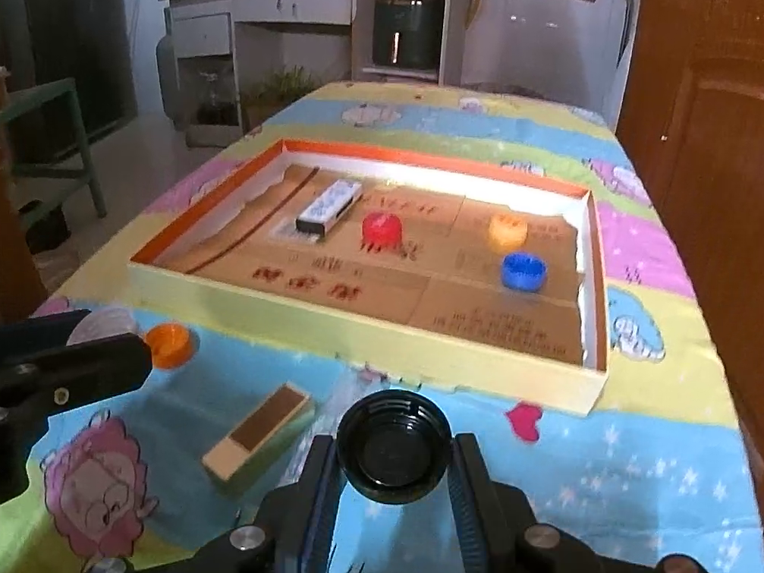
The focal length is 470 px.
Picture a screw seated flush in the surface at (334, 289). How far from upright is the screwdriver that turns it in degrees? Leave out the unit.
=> 11
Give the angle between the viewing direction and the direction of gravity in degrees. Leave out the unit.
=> 52
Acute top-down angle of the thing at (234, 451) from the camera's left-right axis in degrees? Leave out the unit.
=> 54
